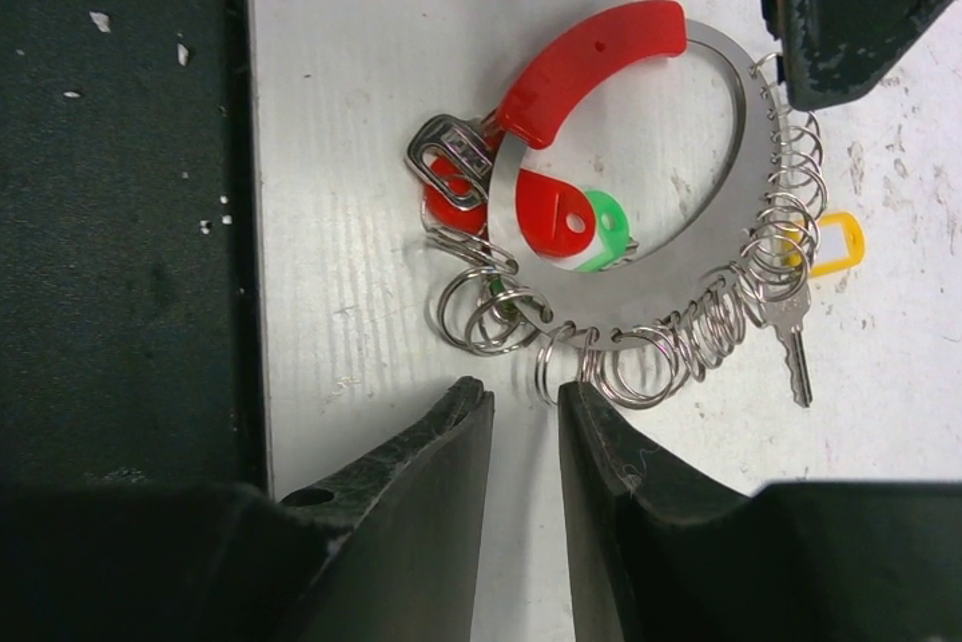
**Question:** Tell me how far the end effector's fingertips are from the silver key located at (784,313). (Unit: meters) Roughly is fine. Return JSON.
**Answer:** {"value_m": 0.11}

